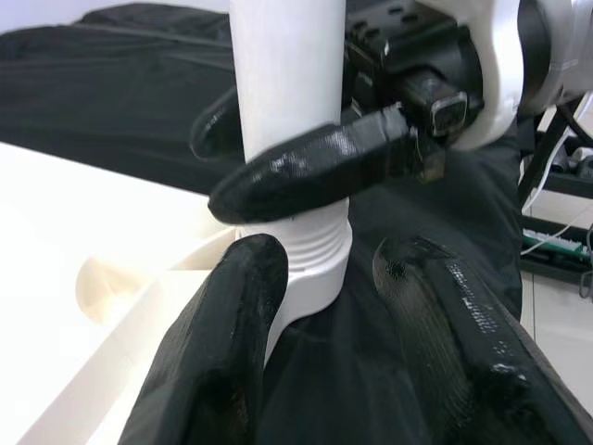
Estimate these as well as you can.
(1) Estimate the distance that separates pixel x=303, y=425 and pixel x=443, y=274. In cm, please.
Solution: 10.4 cm
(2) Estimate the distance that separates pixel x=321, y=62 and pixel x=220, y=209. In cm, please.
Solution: 5.8 cm
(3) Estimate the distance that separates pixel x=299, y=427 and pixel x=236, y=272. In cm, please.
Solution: 9.8 cm
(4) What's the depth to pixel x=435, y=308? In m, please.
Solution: 0.066 m
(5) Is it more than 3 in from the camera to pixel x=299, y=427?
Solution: yes
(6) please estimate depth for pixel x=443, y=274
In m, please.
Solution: 0.070 m
